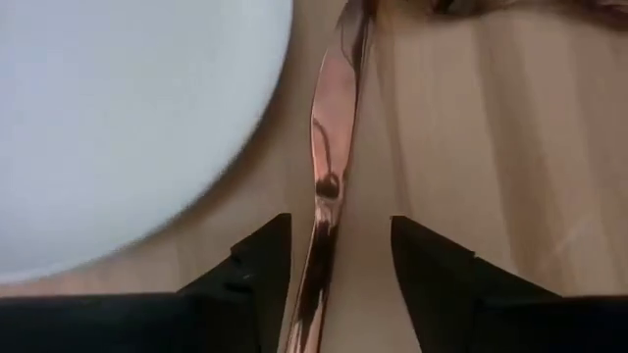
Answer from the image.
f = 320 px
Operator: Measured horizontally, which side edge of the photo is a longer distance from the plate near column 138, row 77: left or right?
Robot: right
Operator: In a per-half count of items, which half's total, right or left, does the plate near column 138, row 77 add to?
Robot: left
